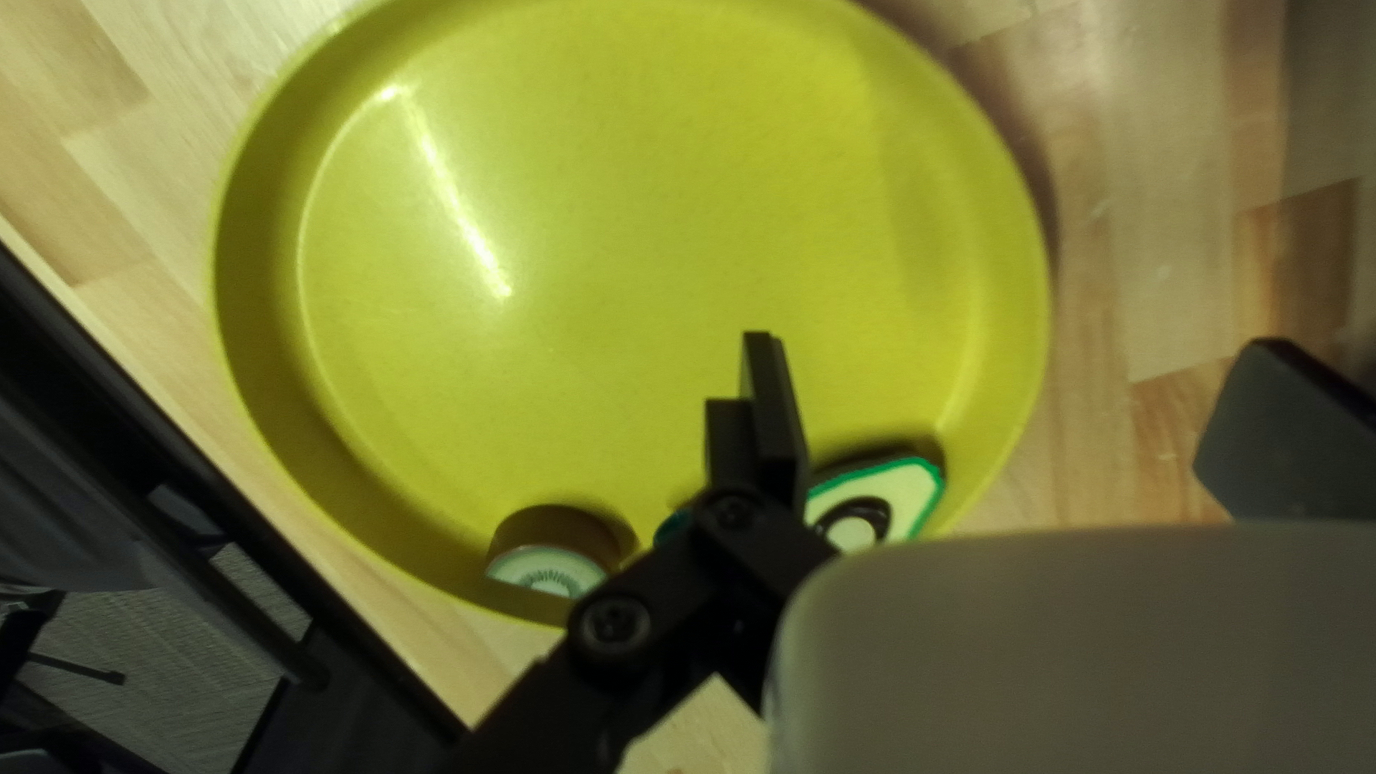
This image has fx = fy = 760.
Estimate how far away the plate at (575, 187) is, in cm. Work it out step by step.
True size: about 24.6 cm
Edges: (217, 313), (1049, 313)
Size in pixels = 1049 - 217 = 832 px
Distance = focal length * true size / size in pixels = 760 * 24.6 / 832 = 22.5 cm
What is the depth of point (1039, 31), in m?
0.20
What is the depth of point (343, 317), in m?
0.25
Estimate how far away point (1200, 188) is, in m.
0.23
